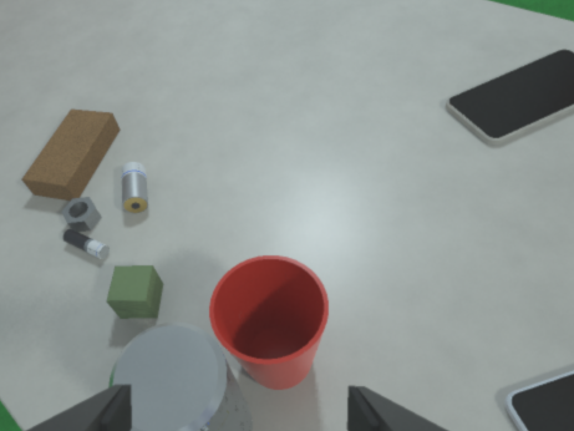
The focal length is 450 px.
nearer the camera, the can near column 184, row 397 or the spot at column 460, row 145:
the can near column 184, row 397
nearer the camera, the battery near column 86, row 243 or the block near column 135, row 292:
the block
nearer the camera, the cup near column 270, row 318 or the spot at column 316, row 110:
the cup near column 270, row 318
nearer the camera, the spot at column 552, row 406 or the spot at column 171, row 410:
the spot at column 171, row 410
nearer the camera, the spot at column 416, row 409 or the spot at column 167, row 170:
the spot at column 416, row 409
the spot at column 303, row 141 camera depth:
20.0 in
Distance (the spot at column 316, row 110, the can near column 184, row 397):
15.2 in
